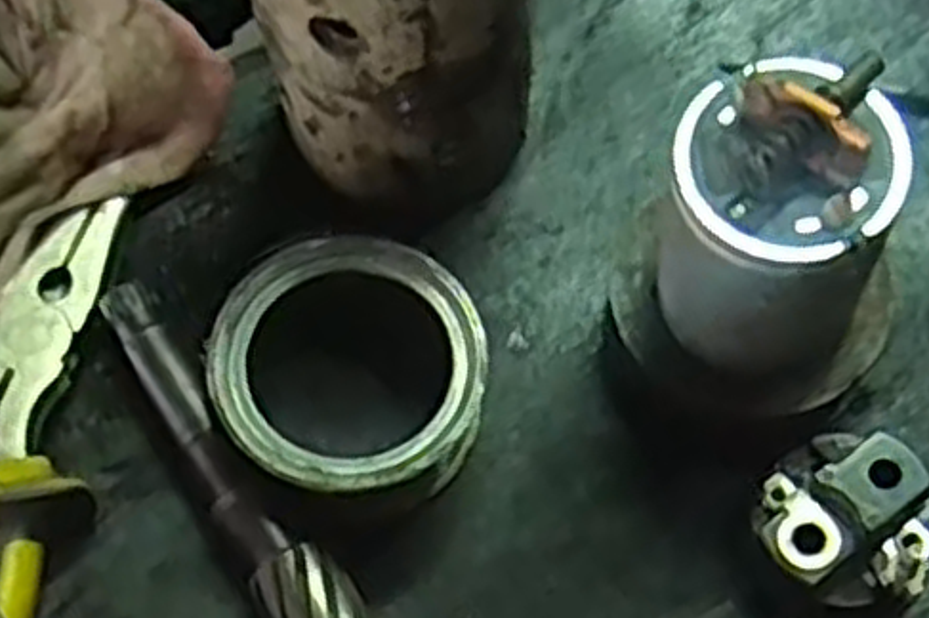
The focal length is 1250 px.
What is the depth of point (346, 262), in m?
0.292
